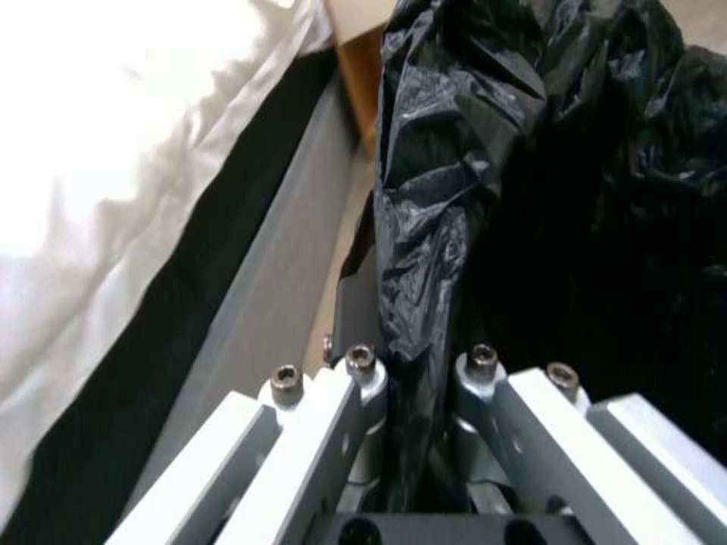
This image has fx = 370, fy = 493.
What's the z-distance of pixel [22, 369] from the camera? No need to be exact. 29 cm.
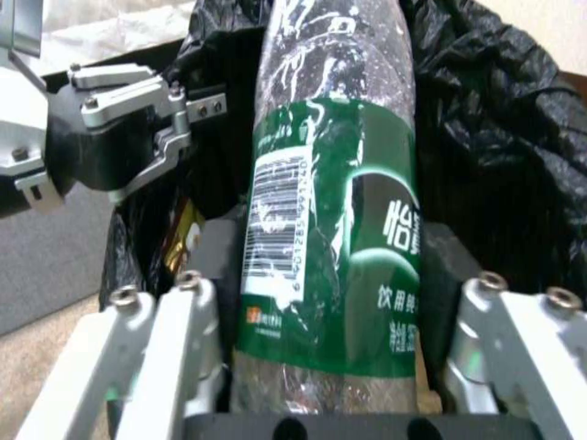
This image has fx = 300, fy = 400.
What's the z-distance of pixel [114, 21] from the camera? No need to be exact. 44 cm.
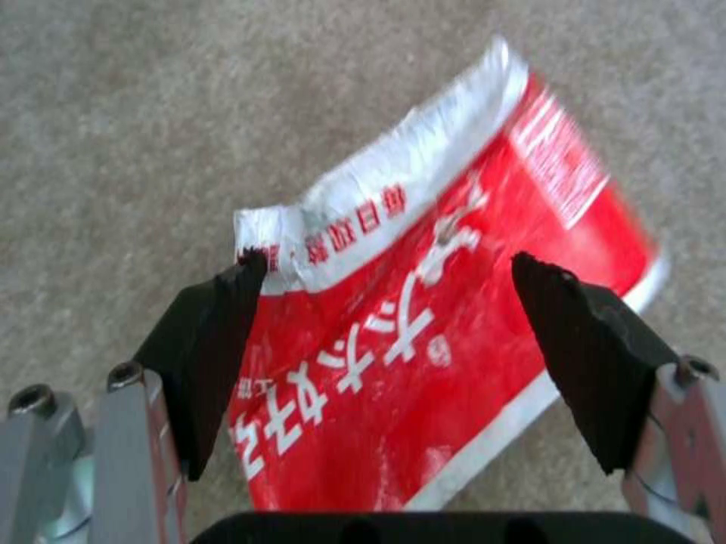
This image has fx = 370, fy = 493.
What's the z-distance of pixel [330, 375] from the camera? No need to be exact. 12 cm.
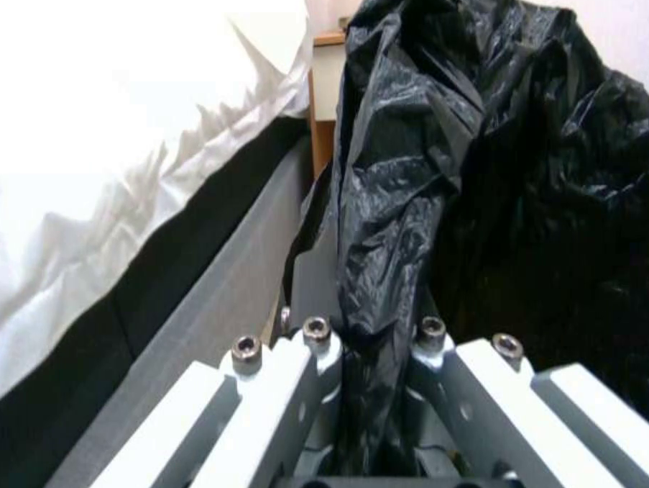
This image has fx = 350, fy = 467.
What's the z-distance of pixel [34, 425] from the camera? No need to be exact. 33 cm.
